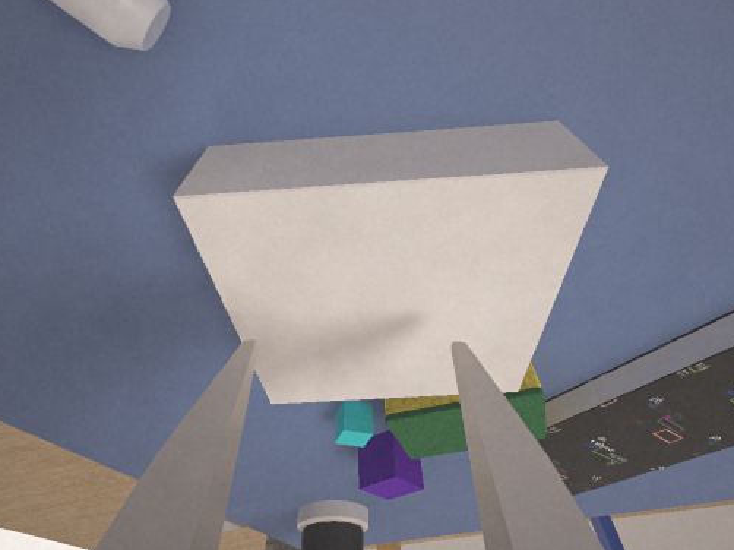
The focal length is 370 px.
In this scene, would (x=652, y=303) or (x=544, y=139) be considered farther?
(x=652, y=303)

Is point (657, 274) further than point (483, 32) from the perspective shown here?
Yes

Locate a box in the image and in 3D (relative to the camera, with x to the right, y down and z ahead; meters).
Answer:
[391,252], at (0.009, -0.009, 0.138)

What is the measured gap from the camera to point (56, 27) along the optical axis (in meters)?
0.123

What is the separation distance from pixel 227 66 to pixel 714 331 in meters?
0.304

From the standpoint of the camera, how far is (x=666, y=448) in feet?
1.032

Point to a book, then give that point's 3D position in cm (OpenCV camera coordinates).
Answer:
(649, 410), at (20.5, 9.8, 26.9)

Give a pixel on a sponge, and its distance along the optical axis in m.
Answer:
(443,420), 0.255 m

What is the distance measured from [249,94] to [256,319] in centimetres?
9.0

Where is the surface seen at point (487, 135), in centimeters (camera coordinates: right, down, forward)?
(4.6, -5.3, 14.1)

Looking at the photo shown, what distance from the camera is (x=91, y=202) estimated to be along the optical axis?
16.8cm

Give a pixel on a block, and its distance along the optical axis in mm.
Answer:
[354,423], 280 mm

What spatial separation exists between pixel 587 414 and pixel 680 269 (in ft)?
0.412

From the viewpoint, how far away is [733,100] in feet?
0.471

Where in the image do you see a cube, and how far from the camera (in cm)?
[388,468], 30.4 cm

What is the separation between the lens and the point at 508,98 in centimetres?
14.1

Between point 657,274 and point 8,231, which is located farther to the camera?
point 657,274

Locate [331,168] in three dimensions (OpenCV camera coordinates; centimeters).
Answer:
(-1.3, -3.7, 12.8)

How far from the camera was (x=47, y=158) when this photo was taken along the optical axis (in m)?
0.153

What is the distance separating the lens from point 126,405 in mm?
290

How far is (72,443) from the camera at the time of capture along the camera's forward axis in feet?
1.092

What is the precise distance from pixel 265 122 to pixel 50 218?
0.384 feet
